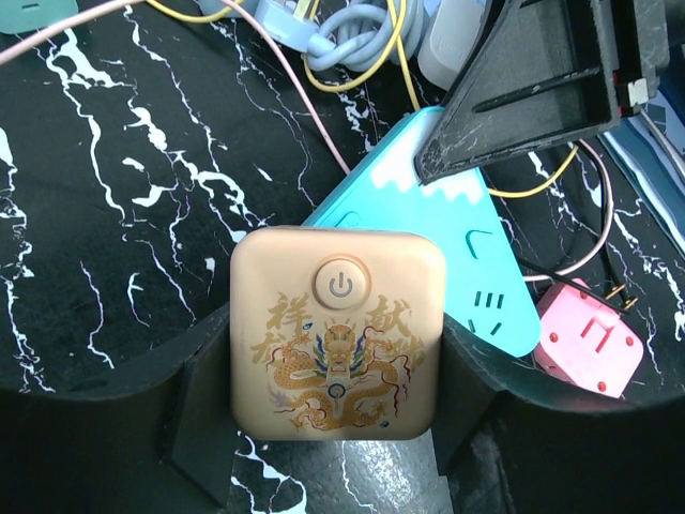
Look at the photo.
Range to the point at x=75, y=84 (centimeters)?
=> The estimated depth of the point at x=75, y=84 from the camera is 22.4 cm.
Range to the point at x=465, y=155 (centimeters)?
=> The estimated depth of the point at x=465, y=155 from the camera is 18.6 cm.
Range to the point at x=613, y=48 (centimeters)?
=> The estimated depth of the point at x=613, y=48 from the camera is 16.7 cm.
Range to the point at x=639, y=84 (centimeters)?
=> The estimated depth of the point at x=639, y=84 from the camera is 16.3 cm.
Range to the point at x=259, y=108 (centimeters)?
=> The estimated depth of the point at x=259, y=108 from the camera is 24.6 cm.
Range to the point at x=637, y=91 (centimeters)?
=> The estimated depth of the point at x=637, y=91 from the camera is 16.4 cm.
